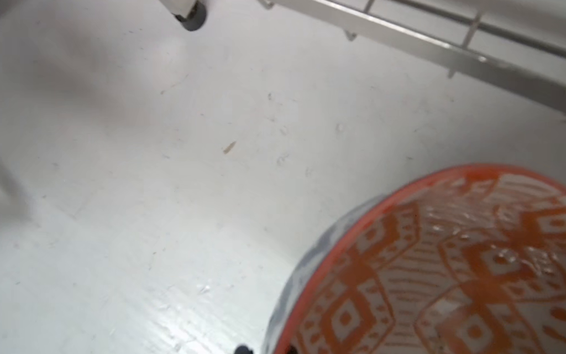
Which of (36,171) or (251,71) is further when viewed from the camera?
(36,171)

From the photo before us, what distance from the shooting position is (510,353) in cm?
13.4

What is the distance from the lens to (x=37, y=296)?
212 mm

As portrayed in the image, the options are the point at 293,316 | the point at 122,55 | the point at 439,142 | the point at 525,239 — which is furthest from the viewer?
the point at 122,55

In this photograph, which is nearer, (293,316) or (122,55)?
(293,316)

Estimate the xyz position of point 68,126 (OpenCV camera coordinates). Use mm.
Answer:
(-129, -28, 216)

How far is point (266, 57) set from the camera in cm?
18.8

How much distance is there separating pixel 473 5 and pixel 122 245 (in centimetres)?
20.5

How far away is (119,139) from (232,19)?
0.089 m

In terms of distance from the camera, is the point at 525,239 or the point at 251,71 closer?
the point at 525,239

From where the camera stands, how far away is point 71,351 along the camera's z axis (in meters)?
0.203

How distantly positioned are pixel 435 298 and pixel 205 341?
10.9cm

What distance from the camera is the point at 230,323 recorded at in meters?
0.183

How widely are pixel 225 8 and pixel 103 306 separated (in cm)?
16.5

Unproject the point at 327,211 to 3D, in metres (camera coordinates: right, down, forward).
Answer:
(0.020, 0.014, 0.176)

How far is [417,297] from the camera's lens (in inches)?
5.46

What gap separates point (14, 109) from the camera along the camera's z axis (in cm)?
22.8

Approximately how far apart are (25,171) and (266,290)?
16.4cm

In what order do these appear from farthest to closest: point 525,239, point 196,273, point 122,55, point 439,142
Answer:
point 122,55 > point 196,273 > point 439,142 > point 525,239

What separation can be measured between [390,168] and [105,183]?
0.153 m

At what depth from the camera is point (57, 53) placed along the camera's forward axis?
22.3 cm

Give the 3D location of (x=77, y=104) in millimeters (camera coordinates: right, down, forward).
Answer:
(-124, -41, 215)

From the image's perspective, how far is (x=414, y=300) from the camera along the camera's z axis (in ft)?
0.456
